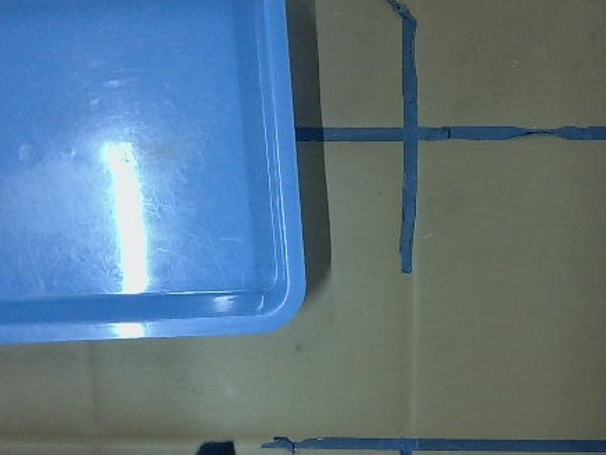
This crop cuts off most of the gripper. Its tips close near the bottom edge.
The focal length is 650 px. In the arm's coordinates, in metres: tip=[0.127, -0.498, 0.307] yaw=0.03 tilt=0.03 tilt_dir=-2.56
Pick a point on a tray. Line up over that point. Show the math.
Tray: at (118, 185)
Where the gripper would land: (409, 245)
Offset right in the picture ≈ -0.211 m
Offset up in the picture ≈ 0.049 m
Picture right, in the arm's axes = (cos(yaw), sin(yaw)) = (cos(0.03), sin(0.03)) = (1.000, 0.030)
Picture up, in the arm's axes = (-sin(yaw), cos(yaw)) = (-0.030, 1.000)
Move = offset right × picture right + offset up × picture up = -0.211 × (1.000, 0.030) + 0.049 × (-0.030, 1.000) = (-0.212, 0.043) m
Goal = tip + move = (0.127, -0.498) + (-0.212, 0.043) = (-0.085, -0.455) m
Length of the move = √((-0.212)² + 0.043²) = 0.216 m
Lined up before moving (within 0.02 m)? 0.216 ≥ 0.02, so no
